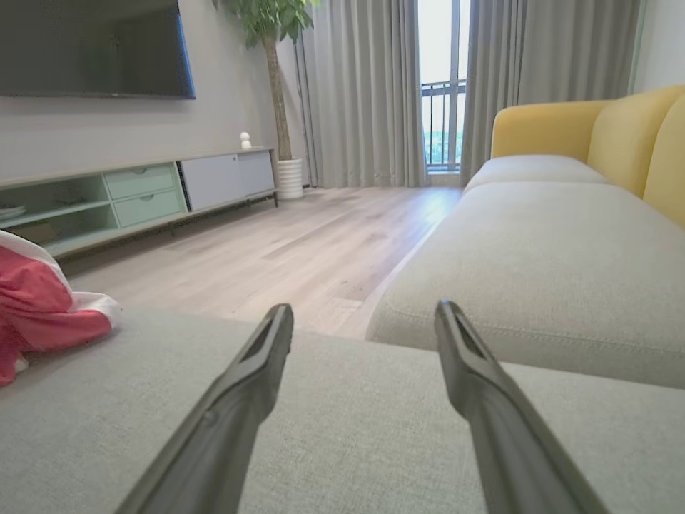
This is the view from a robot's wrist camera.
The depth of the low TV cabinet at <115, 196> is 1937 millimetres.
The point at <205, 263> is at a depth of 1836 millimetres.
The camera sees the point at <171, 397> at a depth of 287 millimetres.
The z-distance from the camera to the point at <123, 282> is 1689 millimetres.
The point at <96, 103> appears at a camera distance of 2134 millimetres.
